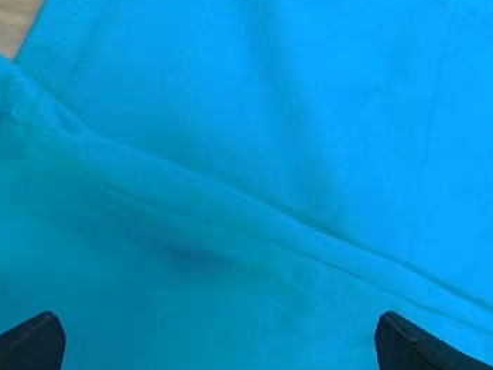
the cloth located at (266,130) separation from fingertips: 84 mm
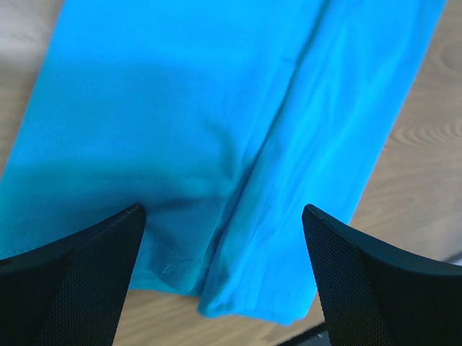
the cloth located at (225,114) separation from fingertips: 54 mm
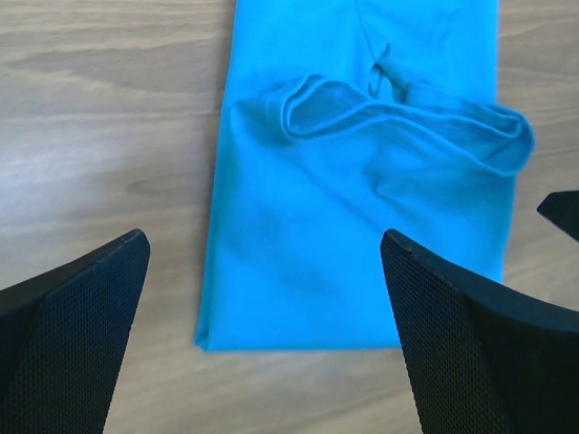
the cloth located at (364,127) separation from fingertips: 132 mm
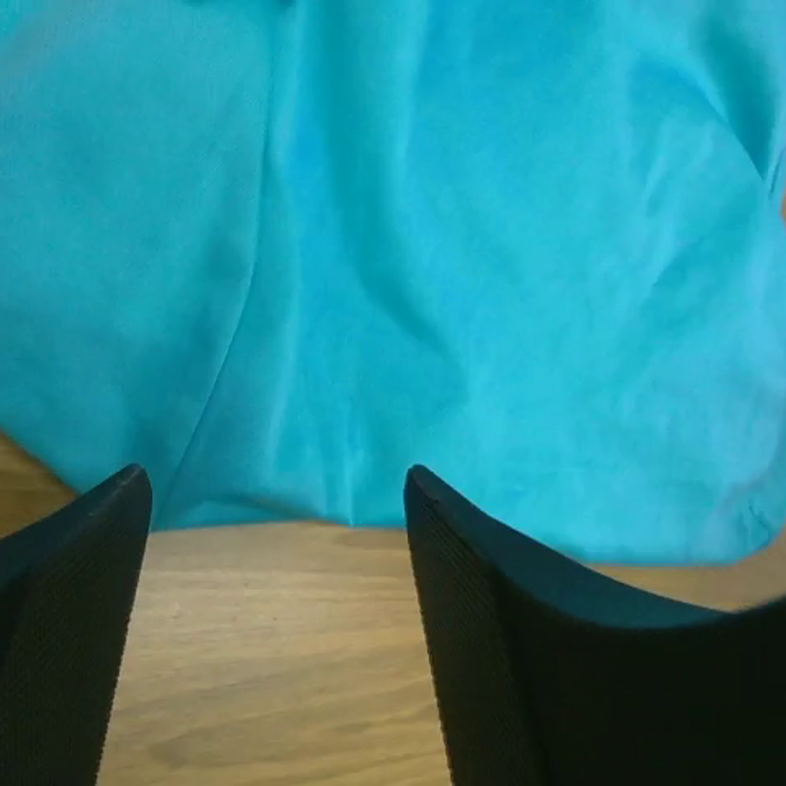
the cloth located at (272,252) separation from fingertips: 95 mm
